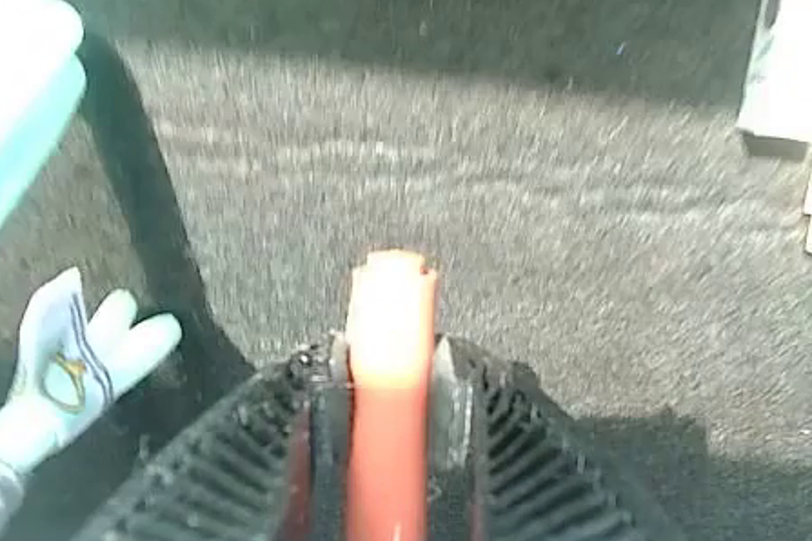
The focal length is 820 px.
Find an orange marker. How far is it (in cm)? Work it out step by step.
Location: (393, 287)
Edge pixels: (349, 463), (425, 466)
Apparent span = √((425 − 349)² + (466 − 463)²) = 76 px
True span ≈ 1.2 cm
Depth = focal length × true span / apparent span = 820 × 1.2 / 76 = 12.9 cm
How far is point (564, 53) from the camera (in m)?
0.215
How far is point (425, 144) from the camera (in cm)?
22.1
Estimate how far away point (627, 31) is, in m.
0.213
